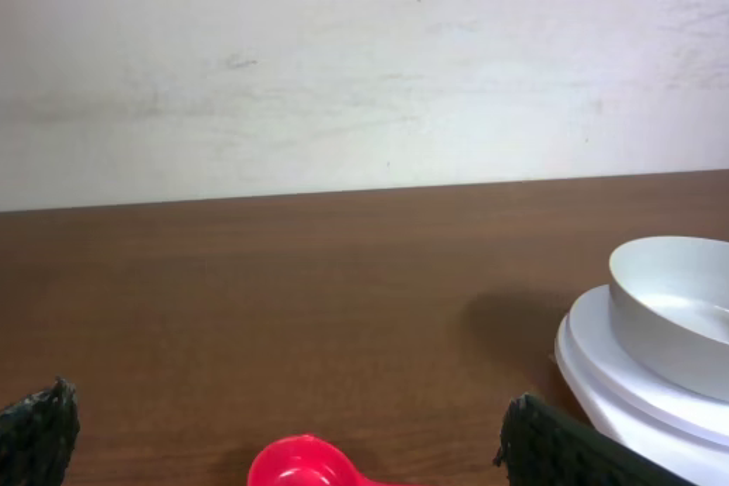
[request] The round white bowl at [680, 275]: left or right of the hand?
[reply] right
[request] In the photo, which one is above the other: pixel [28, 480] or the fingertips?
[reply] the fingertips
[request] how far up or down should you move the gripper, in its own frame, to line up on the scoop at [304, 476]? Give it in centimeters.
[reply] down: 14.5
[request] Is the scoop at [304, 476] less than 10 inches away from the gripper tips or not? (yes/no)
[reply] yes
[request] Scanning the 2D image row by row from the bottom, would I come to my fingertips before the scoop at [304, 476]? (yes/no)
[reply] no
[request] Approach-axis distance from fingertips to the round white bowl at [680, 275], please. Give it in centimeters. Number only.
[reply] 20.4
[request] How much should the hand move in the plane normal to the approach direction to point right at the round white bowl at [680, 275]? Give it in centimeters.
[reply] right: 26.5, then down: 7.8
